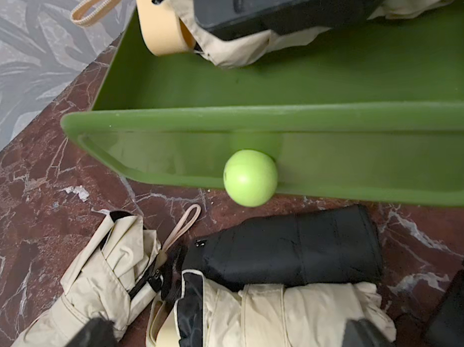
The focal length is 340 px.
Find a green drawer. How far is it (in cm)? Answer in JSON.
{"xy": [395, 111], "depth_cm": 10.3}
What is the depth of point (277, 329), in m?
0.219
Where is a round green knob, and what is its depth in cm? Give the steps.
Position in the image: (249, 167)
Opposite edges: (223, 178), (277, 178)
Size in pixels = 277 - 223 = 54 px
Physical size: about 2.3 cm
Distance from the camera = focal length * physical size / size in pixels = 340 * 2.3 / 54 = 14.5 cm
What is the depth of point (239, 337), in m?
0.222
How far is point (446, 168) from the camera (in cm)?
12.2
